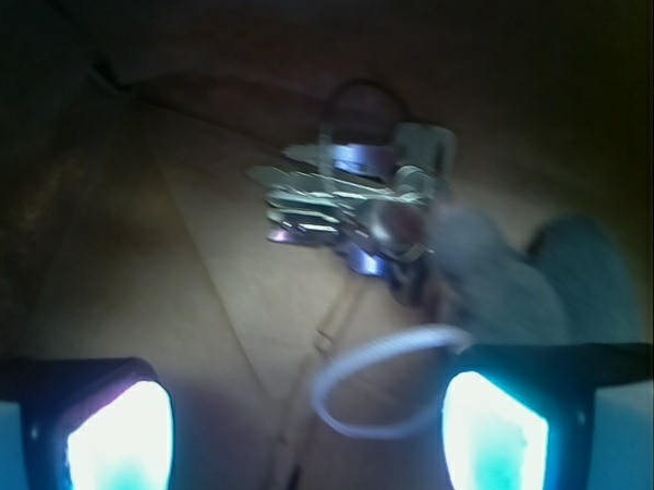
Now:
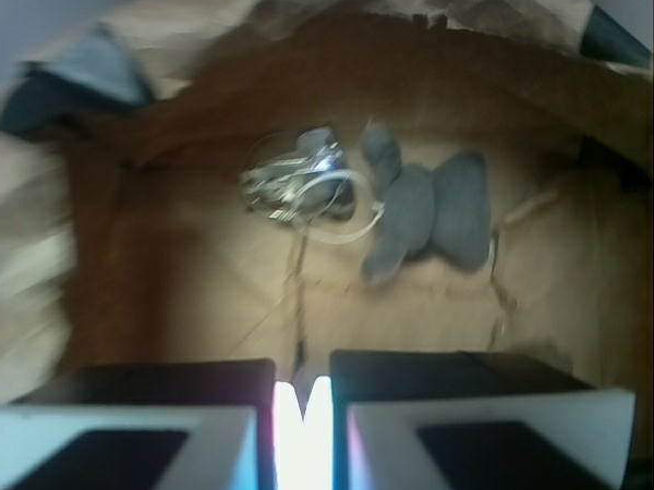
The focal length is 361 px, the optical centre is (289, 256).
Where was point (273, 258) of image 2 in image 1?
[297, 312]
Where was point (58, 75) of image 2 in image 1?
out of view
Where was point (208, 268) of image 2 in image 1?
[185, 292]
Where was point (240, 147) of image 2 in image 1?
[304, 116]
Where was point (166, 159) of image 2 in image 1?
[178, 92]
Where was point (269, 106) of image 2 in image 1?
[385, 61]
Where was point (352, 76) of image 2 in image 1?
[545, 63]
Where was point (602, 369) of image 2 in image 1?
out of view
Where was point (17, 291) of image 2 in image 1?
out of view
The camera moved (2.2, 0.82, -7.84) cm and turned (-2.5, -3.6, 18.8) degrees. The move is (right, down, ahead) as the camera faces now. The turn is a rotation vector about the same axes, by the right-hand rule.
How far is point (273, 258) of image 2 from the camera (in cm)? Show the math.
Same point in image 1: (297, 312)
Lens distortion: small
With the camera's turn undone = (297, 312) rotated by (2.5, 3.6, -18.8) degrees = (334, 287)
Shift in x = 334 - 273 = 61 px
Pixels from centre = 334 - 289 = 45 px
Depth = (focal length * move right - pixels from centre * move ahead) / shift = (361 * 2.2 - 45 * (-7.84)) / 61 = (794.2 - (-352.8)) / 61 = 1147 / 61 = 18.8 cm
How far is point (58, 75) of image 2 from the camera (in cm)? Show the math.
Same point in image 1: out of view, so can't triangulate
Depth by eye ≈ 8.1 cm
